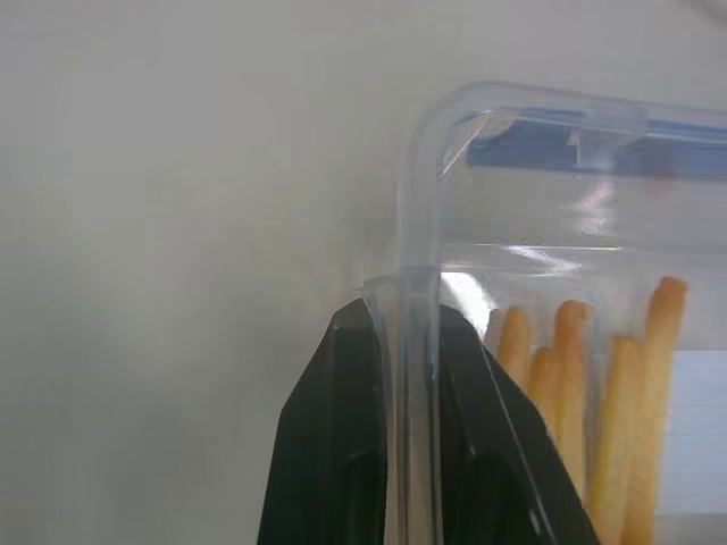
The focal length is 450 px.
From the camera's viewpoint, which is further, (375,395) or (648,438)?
(648,438)

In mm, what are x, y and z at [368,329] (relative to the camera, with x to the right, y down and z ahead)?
(1, 10, 77)

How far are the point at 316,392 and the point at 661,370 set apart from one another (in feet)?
0.341

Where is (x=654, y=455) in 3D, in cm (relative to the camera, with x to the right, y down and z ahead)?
(7.6, 4.7, 11.5)

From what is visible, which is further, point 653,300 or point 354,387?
point 653,300

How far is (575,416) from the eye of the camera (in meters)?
0.114

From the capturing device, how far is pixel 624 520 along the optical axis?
0.112m

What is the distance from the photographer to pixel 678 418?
125 mm

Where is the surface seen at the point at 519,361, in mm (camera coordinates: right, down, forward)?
(41, 23, 119)

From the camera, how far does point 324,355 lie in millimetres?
73

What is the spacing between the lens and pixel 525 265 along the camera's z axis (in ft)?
0.423

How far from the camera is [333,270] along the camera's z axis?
0.126 m

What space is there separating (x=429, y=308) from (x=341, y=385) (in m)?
0.027

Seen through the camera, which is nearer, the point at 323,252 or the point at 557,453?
the point at 557,453

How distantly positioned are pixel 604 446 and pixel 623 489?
0.037ft

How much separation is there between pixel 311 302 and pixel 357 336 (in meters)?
0.049

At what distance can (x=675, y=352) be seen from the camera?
0.127 meters

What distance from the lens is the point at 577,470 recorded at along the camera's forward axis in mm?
112

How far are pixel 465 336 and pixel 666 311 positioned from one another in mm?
83

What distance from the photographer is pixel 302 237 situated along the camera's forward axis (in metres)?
0.129

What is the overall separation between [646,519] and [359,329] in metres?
0.097
